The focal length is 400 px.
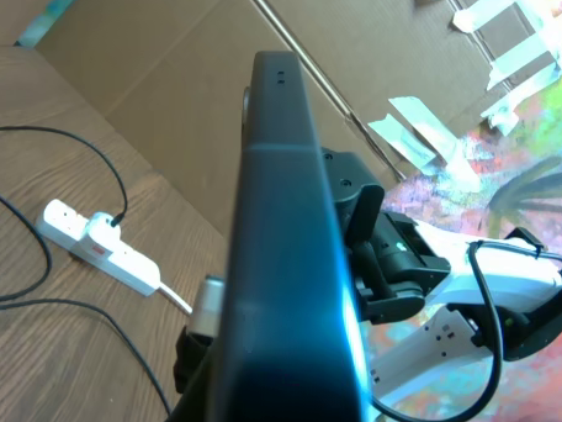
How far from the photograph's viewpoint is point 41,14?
0.794m

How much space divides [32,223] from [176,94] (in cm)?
50.7

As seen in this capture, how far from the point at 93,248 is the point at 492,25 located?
924 mm

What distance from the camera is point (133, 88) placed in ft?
2.994

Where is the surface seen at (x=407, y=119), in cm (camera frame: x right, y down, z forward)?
(29.5, -21.6, 97.3)

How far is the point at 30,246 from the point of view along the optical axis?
488 mm

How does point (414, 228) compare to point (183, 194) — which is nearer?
point (414, 228)

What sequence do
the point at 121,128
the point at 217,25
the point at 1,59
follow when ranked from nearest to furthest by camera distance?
1. the point at 1,59
2. the point at 217,25
3. the point at 121,128

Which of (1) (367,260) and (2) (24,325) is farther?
(2) (24,325)

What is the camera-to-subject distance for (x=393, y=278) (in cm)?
28.8

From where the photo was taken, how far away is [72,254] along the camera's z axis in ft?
1.777

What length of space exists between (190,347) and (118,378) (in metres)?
0.329

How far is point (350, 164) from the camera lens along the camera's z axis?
9.81 inches

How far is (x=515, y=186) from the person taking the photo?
1062mm

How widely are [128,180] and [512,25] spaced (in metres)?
0.890

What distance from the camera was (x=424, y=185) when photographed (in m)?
1.050

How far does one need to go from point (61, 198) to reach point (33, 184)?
0.045 meters

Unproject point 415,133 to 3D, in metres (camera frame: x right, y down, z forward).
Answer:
(0.319, -0.184, 0.988)

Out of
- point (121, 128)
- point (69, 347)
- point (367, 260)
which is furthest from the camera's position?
point (121, 128)

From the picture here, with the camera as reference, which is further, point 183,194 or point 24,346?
point 183,194

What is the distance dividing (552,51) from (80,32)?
3.454 feet

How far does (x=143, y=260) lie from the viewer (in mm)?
625

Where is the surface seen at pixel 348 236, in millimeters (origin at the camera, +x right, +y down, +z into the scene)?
(43, 16, 265)
